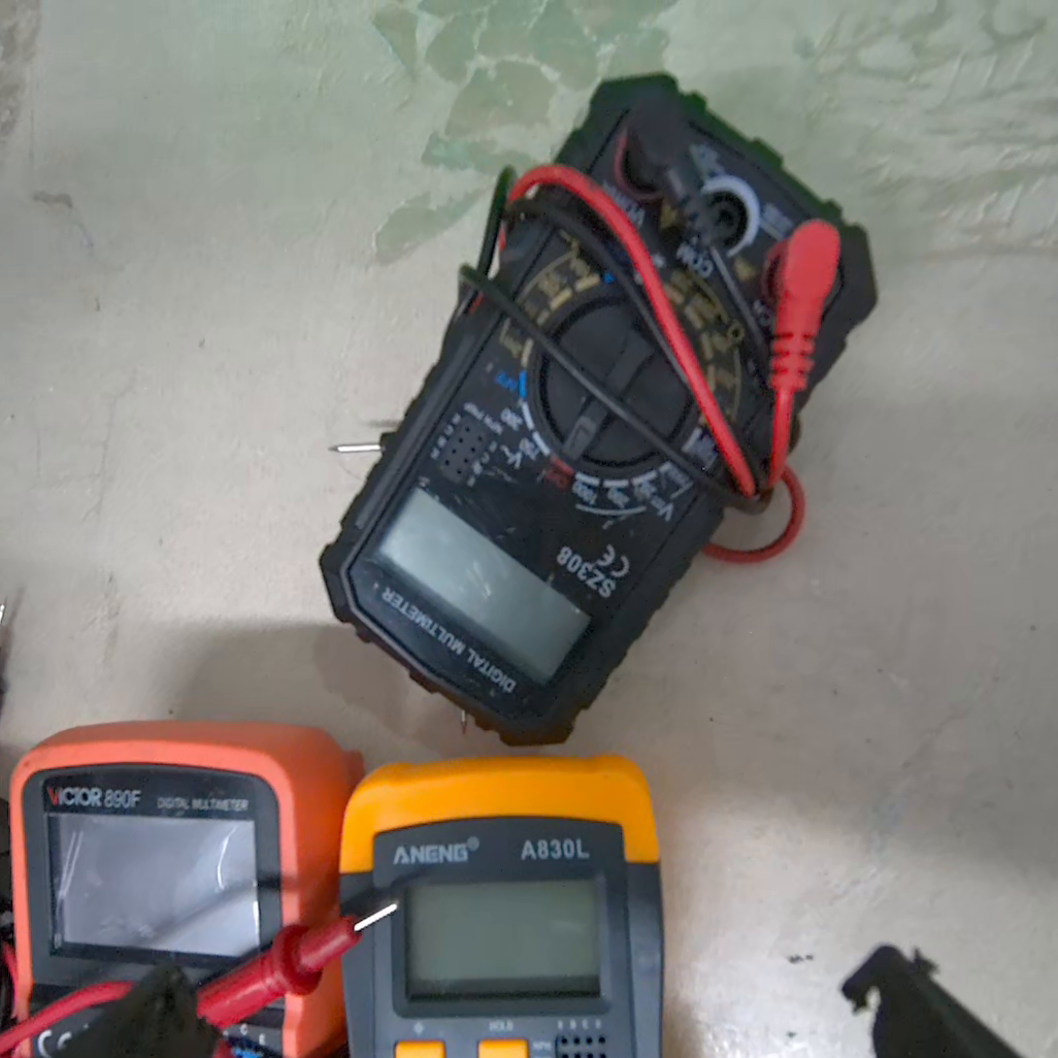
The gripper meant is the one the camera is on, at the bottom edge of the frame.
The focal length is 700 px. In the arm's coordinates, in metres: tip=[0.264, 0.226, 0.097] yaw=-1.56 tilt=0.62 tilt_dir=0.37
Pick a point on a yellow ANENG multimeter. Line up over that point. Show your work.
Yellow ANENG multimeter: at (503, 944)
Going straight down, the gripper lands at: (597, 905)
Error right in the image ≈ -0.019 m
Error up in the image ≈ -0.009 m
Image right, in the arm's axes = (cos(yaw), sin(yaw)) = (cos(-1.56), sin(-1.56)) = (0.011, -1.000)
Image up, in the arm's axes = (-sin(yaw), cos(yaw)) = (1.000, 0.011)
Move = error right * image right + error up * image up = -0.019 * (0.011, -1.000) + (-0.009) * (1.000, 0.011) = (-0.009, 0.019) m
Target = tip + move = (0.264, 0.226) + (-0.009, 0.019) = (0.255, 0.245) m
Distance to move = sqrt((-0.009)^2 + 0.019^2) = 0.021 m
Lined up before moving (within 0.02 m)? 0.021 >= 0.02, so no
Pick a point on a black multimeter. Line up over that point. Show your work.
Black multimeter: at (598, 428)
Going straight down, the gripper lands at: (597, 905)
Error right in the image ≈ 0.004 m
Error up in the image ≈ 0.089 m
Image right, in the arm's axes = (cos(yaw), sin(yaw)) = (cos(-1.56), sin(-1.56)) = (0.011, -1.000)
Image up, in the arm's axes = (-sin(yaw), cos(yaw)) = (1.000, 0.011)
Move = error right * image right + error up * image up = 0.004 * (0.011, -1.000) + 0.089 * (1.000, 0.011) = (0.089, -0.003) m
Target = tip + move = (0.264, 0.226) + (0.089, -0.003) = (0.353, 0.223) m
Distance to move = sqrt(0.089^2 + (-0.003)^2) = 0.089 m
Lined up before moving (within 0.02 m)? 0.089 >= 0.02, so no
